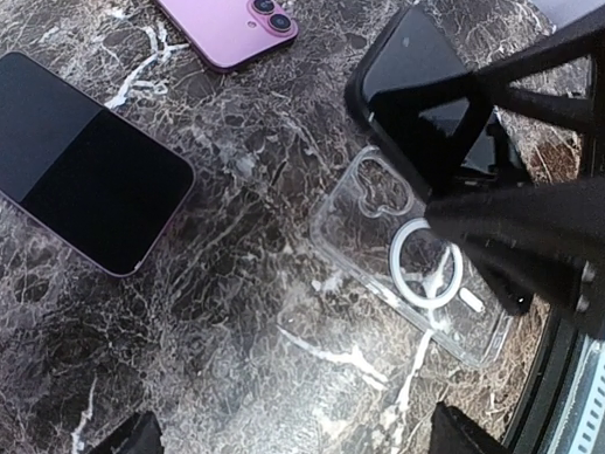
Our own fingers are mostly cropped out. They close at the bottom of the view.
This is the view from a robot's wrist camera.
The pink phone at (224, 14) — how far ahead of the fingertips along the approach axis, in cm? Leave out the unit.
20.7
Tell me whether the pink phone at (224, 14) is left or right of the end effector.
left
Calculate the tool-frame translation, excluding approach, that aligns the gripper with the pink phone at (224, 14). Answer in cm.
4.4 left, then 11.4 up
